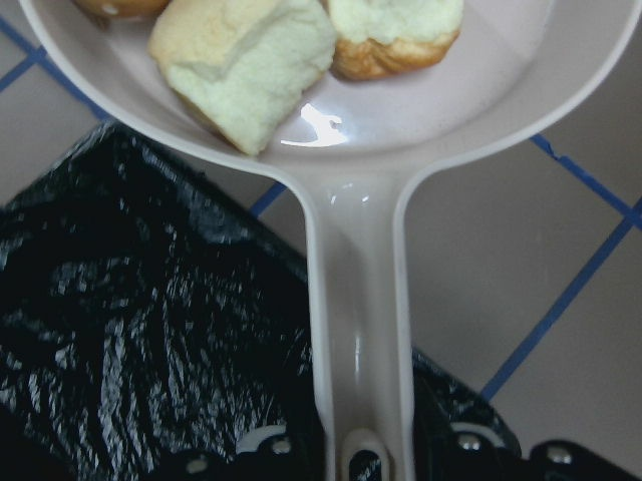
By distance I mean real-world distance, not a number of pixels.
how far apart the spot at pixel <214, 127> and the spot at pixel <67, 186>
21.4 cm
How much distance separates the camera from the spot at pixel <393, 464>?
13.0 cm
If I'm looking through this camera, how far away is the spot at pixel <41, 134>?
36.8 cm
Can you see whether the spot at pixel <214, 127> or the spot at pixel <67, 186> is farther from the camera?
the spot at pixel <67, 186>
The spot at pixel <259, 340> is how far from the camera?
32.9 cm
